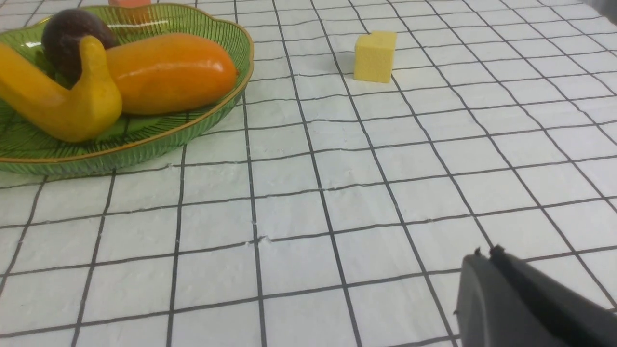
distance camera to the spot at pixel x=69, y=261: 10.5 in
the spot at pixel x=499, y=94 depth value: 15.5 in
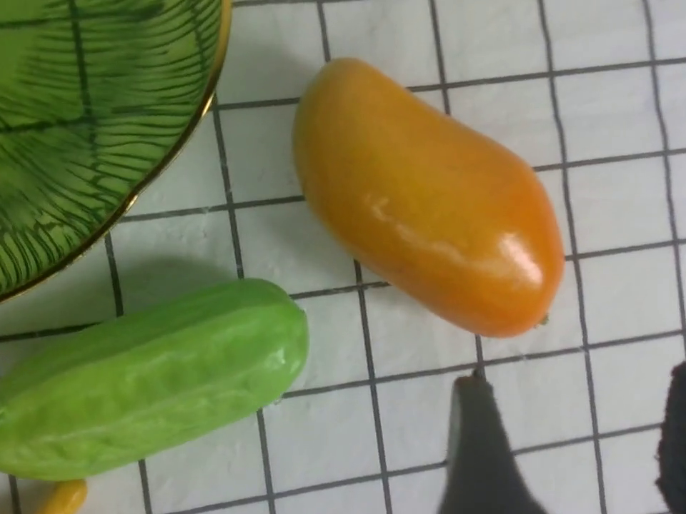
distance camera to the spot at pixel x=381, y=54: 10.7 in
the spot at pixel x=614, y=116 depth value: 11.3 in
